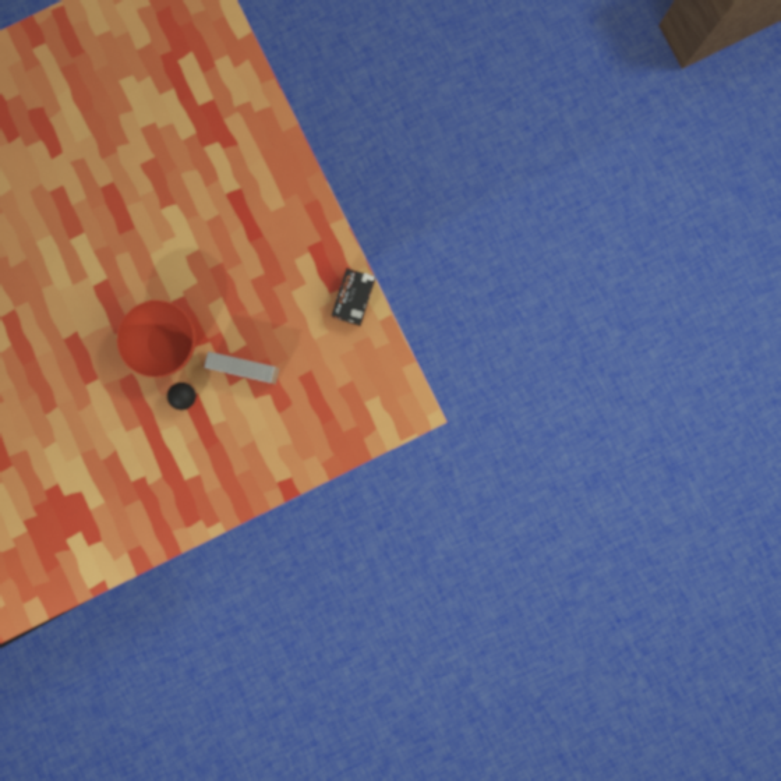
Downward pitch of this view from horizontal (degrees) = 87
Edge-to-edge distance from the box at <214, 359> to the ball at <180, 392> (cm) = 3.0
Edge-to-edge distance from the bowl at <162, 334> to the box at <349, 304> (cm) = 17.1
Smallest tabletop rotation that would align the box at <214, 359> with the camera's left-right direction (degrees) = 13
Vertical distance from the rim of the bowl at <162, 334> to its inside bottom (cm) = 4.1
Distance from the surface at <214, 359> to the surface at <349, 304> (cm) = 18.3
